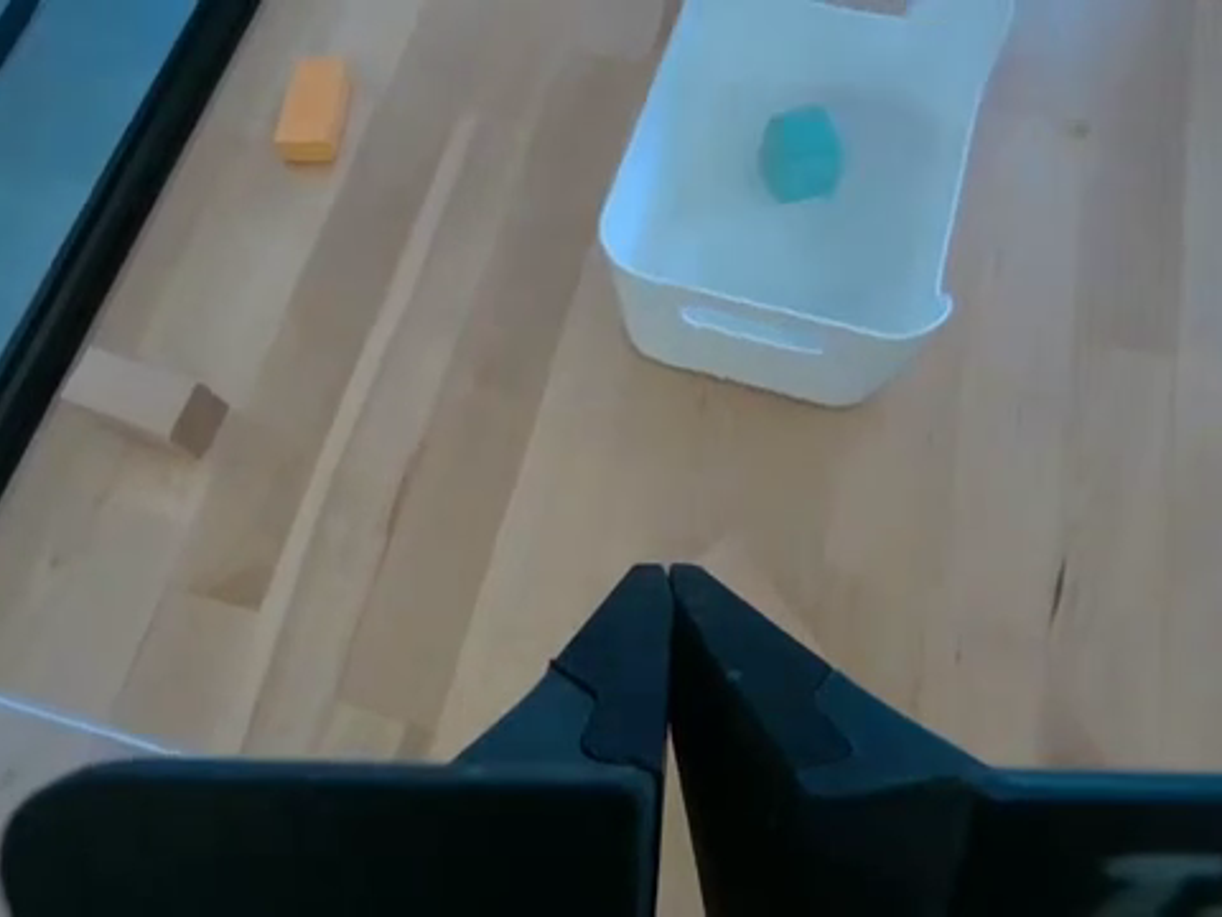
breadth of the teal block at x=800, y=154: 0.04 metres
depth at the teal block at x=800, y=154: 0.40 metres
